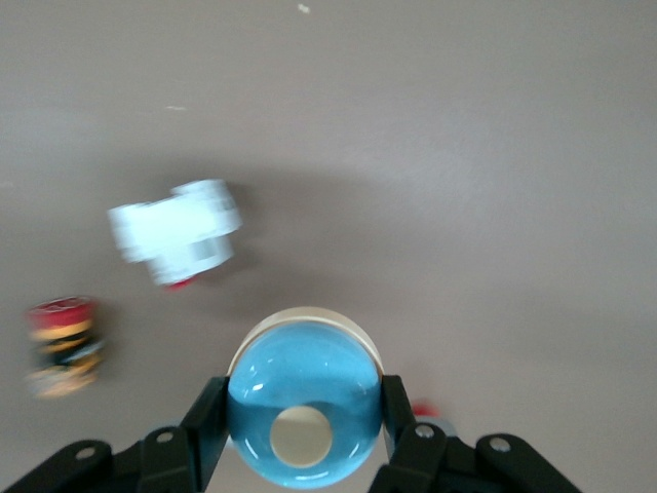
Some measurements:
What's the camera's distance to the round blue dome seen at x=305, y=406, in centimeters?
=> Roughly 12.9 cm
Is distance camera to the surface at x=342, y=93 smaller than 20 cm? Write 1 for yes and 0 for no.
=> 0
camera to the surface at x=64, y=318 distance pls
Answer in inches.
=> Roughly 12.7 in
